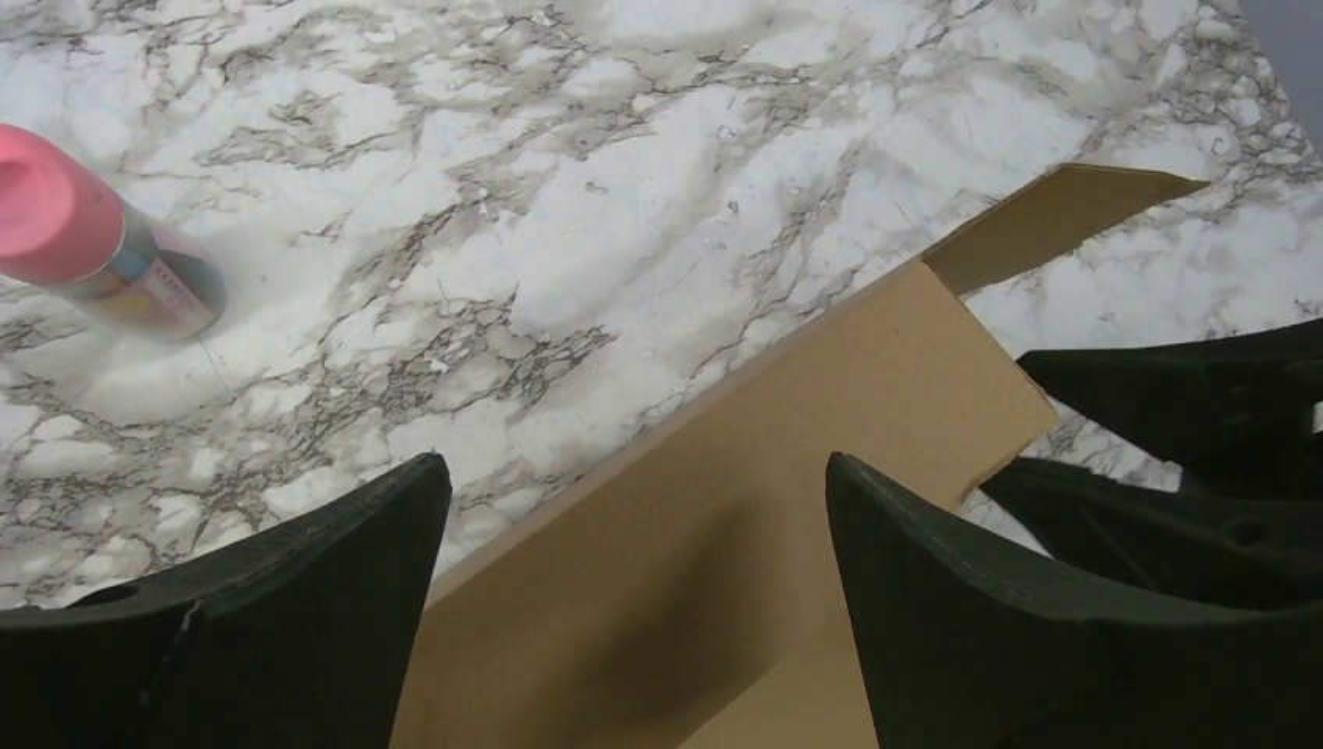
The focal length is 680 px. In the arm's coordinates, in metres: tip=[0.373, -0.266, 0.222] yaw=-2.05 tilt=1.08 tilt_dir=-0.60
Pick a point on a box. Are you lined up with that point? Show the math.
Box: pixel (635, 628)
Where the gripper would land if lowered straight down: (613, 475)
Error right in the image ≈ 0.005 m
Error up in the image ≈ -0.038 m
Image right, in the arm's axes = (cos(yaw), sin(yaw)) = (cos(-2.05), sin(-2.05)) = (-0.461, -0.887)
Image up, in the arm's axes = (-sin(yaw), cos(yaw)) = (0.887, -0.461)
Move = error right × image right + error up × image up = 0.005 × (-0.461, -0.887) + (-0.038) × (0.887, -0.461) = (-0.036, 0.013) m
New position = tip + move = (0.373, -0.266) + (-0.036, 0.013) = (0.337, -0.253) m
Length of the move = √((-0.036)² + 0.013²) = 0.038 m
Lined up (within 0.02 m)? 0.038 ≥ 0.02, so no
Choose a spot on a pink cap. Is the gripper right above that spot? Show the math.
Pink cap: pixel (61, 211)
Where the gripper would land if lowered straight down: (613, 475)
Error right in the image ≈ -0.163 m
Error up in the image ≈ 0.081 m
Image right, in the arm's axes = (cos(yaw), sin(yaw)) = (cos(-2.05), sin(-2.05)) = (-0.461, -0.887)
Image up, in the arm's axes = (-sin(yaw), cos(yaw)) = (0.887, -0.461)
Move = error right × image right + error up × image up = -0.163 × (-0.461, -0.887) + 0.081 × (0.887, -0.461) = (0.147, 0.107) m
New position = tip + move = (0.373, -0.266) + (0.147, 0.107) = (0.520, -0.159) m
Length of the move = √(0.147² + 0.107²) = 0.182 m
Lined up (within 0.02 m)? 0.182 ≥ 0.02, so no
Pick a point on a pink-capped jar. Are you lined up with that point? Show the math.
Pink-capped jar: pixel (85, 248)
Where the gripper would land if lowered straight down: (613, 475)
Error right in the image ≈ -0.163 m
Error up in the image ≈ 0.074 m
Image right, in the arm's axes = (cos(yaw), sin(yaw)) = (cos(-2.05), sin(-2.05)) = (-0.461, -0.887)
Image up, in the arm's axes = (-sin(yaw), cos(yaw)) = (0.887, -0.461)
Move = error right × image right + error up × image up = -0.163 × (-0.461, -0.887) + 0.074 × (0.887, -0.461) = (0.141, 0.110) m
New position = tip + move = (0.373, -0.266) + (0.141, 0.110) = (0.514, -0.156) m
Length of the move = √(0.141² + 0.110²) = 0.179 m
Lined up (within 0.02 m)? 0.179 ≥ 0.02, so no
